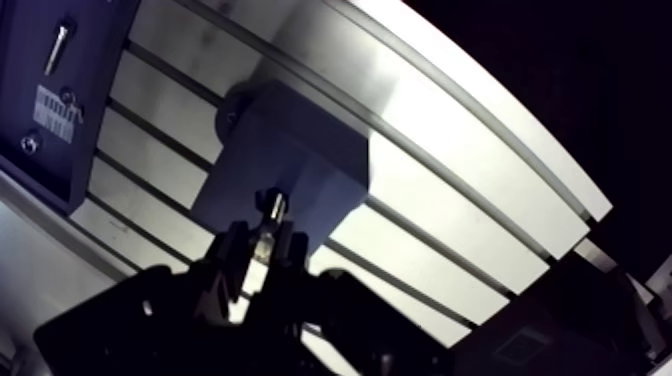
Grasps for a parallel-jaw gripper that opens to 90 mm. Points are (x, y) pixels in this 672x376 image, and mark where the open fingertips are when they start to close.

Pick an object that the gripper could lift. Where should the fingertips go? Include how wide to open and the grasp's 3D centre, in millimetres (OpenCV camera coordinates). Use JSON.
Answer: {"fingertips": [[17, 139], [50, 146]], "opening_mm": 49, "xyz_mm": [-270, -51, 266]}

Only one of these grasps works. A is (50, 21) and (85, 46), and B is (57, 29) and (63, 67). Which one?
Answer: A

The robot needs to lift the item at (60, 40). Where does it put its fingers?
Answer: [[48, 38], [72, 59]]

